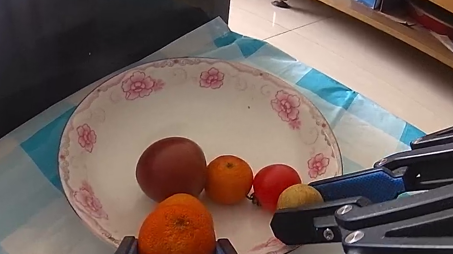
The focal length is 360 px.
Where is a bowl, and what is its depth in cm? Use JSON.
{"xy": [221, 99], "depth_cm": 28.0}
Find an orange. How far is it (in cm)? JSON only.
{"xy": [177, 243], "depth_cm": 13.9}
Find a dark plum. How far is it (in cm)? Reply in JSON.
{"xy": [171, 169], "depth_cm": 19.8}
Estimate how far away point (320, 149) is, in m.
0.23
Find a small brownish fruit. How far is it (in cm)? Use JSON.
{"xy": [298, 196], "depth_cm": 16.6}
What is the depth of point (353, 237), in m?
0.10
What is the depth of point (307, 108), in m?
0.25
